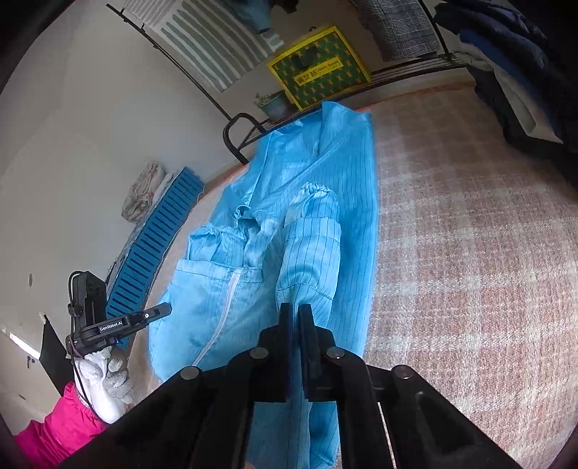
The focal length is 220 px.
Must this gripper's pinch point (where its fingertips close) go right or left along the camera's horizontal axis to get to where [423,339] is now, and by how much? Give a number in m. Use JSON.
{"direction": "right", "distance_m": 0.079}

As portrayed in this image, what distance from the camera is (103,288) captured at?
0.277 m

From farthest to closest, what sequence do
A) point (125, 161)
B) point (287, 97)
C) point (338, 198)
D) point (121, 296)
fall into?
point (125, 161) → point (121, 296) → point (287, 97) → point (338, 198)

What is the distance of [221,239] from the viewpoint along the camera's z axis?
0.263 meters

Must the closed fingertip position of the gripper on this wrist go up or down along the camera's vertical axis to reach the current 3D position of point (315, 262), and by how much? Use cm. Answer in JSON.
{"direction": "up", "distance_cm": 2.9}

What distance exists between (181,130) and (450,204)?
2.055 m

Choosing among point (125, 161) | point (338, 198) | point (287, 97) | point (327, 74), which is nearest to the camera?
point (338, 198)

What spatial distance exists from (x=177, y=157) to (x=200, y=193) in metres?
0.447

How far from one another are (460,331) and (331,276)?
90 mm

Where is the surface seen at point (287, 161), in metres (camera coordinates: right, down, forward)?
(-0.004, -0.136, 0.318)

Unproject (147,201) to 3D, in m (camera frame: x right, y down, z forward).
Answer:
(-1.392, -0.483, 1.821)

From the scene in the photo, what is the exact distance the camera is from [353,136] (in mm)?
242

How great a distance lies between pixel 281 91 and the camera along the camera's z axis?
0.852 m

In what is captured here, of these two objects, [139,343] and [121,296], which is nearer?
[139,343]

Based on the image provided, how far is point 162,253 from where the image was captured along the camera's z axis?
1646mm

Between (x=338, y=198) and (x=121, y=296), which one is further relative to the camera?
(x=121, y=296)

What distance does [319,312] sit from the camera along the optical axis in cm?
13.1

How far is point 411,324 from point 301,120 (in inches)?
17.82

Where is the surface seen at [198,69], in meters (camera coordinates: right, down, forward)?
(-0.443, -0.879, 0.737)

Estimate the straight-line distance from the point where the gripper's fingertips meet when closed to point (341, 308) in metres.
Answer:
0.042

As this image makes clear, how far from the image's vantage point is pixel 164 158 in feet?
6.131

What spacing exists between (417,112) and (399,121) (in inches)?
1.44

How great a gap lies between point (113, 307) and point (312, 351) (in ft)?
5.780

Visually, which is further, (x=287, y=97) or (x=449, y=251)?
(x=287, y=97)

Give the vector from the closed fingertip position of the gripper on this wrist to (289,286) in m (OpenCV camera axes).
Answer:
(-0.001, -0.014, 0.006)

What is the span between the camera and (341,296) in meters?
0.157

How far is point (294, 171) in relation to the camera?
291mm
